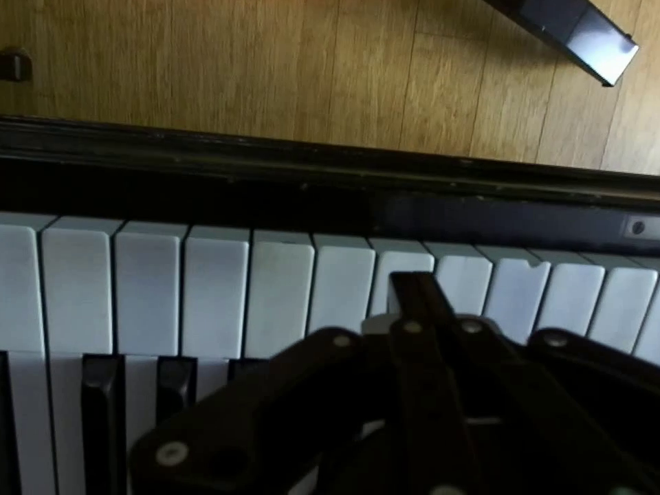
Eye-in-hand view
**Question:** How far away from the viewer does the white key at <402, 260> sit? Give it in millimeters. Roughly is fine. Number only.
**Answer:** 186

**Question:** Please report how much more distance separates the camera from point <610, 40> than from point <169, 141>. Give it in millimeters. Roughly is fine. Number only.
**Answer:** 603

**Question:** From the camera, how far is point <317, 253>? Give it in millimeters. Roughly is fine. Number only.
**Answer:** 181

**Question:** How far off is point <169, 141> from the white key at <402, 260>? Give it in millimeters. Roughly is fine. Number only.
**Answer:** 107

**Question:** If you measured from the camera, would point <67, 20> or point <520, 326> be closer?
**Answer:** point <520, 326>

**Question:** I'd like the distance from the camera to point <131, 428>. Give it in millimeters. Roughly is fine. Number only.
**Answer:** 191

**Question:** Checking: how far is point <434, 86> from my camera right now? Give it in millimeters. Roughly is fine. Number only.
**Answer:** 884

